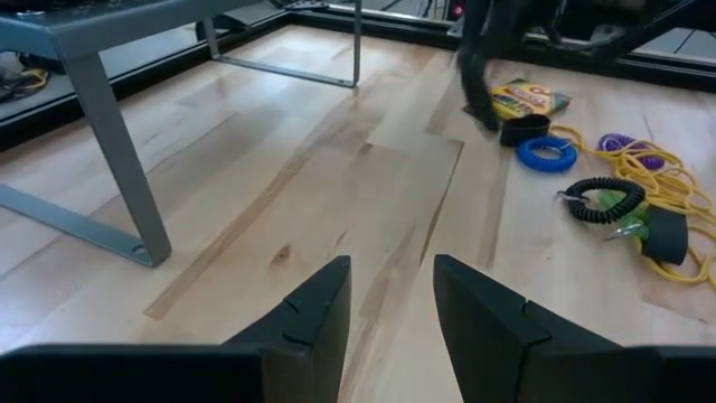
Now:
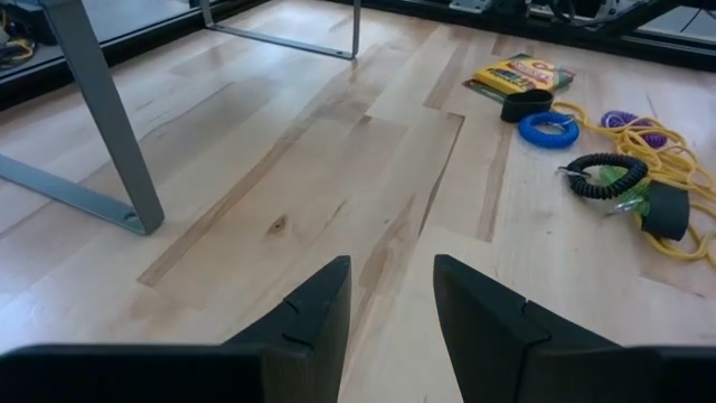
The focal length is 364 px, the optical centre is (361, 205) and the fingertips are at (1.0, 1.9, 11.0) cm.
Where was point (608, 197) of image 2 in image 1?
[607, 222]
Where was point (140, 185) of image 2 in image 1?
[148, 219]
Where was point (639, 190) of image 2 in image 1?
[638, 214]
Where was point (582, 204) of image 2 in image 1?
[581, 229]
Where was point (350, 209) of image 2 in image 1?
[352, 238]
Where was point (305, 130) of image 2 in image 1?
[308, 159]
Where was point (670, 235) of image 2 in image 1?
[671, 259]
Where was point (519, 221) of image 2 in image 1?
[520, 247]
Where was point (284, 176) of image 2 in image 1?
[288, 205]
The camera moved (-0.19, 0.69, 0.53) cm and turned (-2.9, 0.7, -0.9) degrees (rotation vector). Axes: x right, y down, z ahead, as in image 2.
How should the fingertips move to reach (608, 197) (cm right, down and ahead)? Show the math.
Same point in image 1: (607, 222)
Lens distortion: small
Without the rotation = (607, 222) rotated by (2.9, -0.7, 0.9) degrees = (600, 207)
Disparity in y = 207 - 197 = 10 px
Pixels from centre = 207 - 205 = 2 px
Depth = (focal length * move down - pixels from centre * move ahead) / disparity = (364 * 0.69 - 2 * 0.53) / 10 = (251.16 - 1.06) / 10 = 250.1 / 10 = 25.0 cm
Right of the camera ~ 17.2 cm
Down from the camera ~ -0.6 cm
Offset = (right, down, depth) - fingertips = (17.2, -0.6, 25.0) - (1.0, 1.9, 11.0) = (16.2, -2.5, 14.0) cm
Between the fingers? no
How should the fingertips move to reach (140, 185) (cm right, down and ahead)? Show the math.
Same point in image 1: (148, 219)
Lens distortion: small, but there's too little parallax to triangulate reliably
Depth by eye ~ 19.3 cm
Right of the camera = (x - centre x) * depth / focal length = (140 - 361) * 19.3 / 364 = -11.7 cm
Down from the camera = (y - centre y) * depth / focal length = (185 - 205) * 19.3 / 364 = -1.1 cm
Offset = (right, down, depth) - fingertips = (-11.7, -1.1, 19.3) - (1.0, 1.9, 11.0) = (-12.7, -3.0, 8.3) cm
Between the fingers? no
